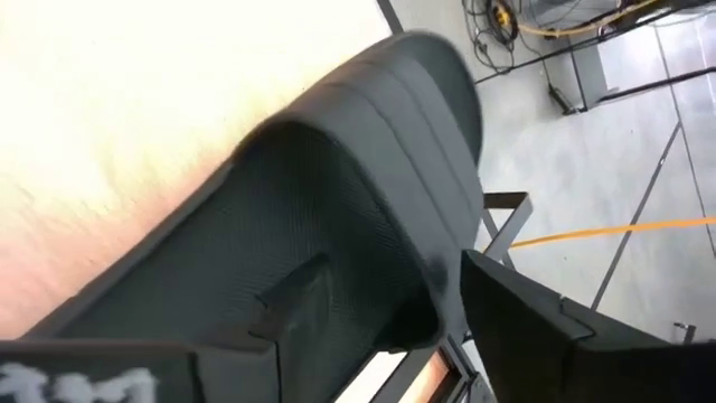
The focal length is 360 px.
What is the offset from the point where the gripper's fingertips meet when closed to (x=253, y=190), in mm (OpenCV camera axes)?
(-49, -23, 22)

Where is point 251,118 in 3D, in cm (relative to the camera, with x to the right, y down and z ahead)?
(-4.7, -3.7, 15.5)

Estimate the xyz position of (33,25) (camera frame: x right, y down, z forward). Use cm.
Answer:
(-10.6, -5.8, 11.6)

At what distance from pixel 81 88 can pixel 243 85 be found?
2.23 inches

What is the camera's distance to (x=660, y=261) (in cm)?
306.3

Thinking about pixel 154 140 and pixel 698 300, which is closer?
pixel 154 140

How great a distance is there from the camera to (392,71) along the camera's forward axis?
125 millimetres

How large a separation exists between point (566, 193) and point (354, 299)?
251.5cm

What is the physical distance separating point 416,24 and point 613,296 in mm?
2275

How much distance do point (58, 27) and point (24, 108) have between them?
3.0 cm

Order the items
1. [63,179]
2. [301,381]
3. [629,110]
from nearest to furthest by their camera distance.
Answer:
[301,381], [63,179], [629,110]

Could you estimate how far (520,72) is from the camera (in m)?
2.119

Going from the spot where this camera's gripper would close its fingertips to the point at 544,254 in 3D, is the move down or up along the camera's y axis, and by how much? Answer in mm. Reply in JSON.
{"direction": "down", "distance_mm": 277}

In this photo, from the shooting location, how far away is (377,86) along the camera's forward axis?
121mm

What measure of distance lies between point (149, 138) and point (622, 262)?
324.1 cm

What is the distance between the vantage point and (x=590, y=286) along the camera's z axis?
2329 millimetres

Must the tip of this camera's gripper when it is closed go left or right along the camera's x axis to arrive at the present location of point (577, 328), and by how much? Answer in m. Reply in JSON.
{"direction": "right", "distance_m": 0.026}

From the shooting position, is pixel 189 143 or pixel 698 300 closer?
pixel 189 143

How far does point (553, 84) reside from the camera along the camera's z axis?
7.460ft

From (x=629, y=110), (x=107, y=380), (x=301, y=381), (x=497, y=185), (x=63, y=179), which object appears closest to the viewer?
(x=107, y=380)

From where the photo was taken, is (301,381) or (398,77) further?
(398,77)

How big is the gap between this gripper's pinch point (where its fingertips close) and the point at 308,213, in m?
0.045

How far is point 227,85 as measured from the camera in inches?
5.92

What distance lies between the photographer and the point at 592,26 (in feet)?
7.305

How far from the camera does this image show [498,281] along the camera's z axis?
81mm

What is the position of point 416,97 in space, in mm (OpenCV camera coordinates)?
(20, -37, 128)
